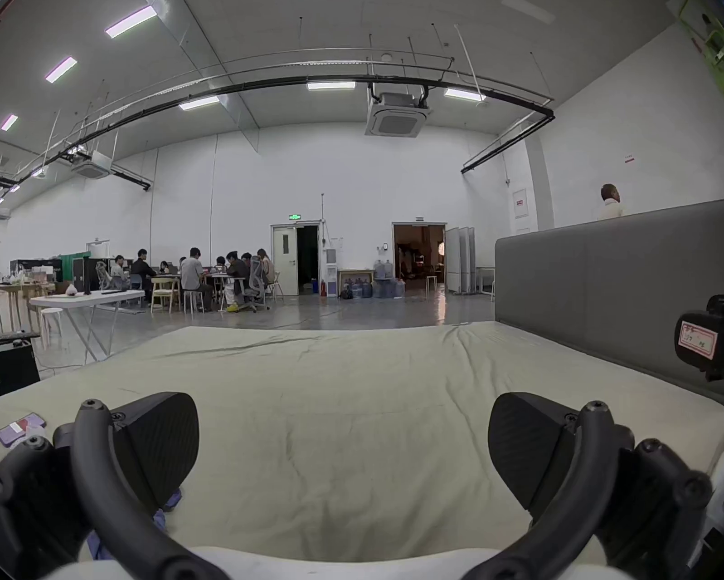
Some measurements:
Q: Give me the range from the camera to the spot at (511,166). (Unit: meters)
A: About 7.167m from the camera.
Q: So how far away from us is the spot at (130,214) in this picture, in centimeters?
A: Roughly 620.2cm from the viewpoint.
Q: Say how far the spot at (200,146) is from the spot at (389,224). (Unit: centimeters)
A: Roughly 668.1cm in a straight line.
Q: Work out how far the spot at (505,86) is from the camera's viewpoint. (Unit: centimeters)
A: I'd say 431.3cm.
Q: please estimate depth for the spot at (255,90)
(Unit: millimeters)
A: Its depth is about 4739mm.
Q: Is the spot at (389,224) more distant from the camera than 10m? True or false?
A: false
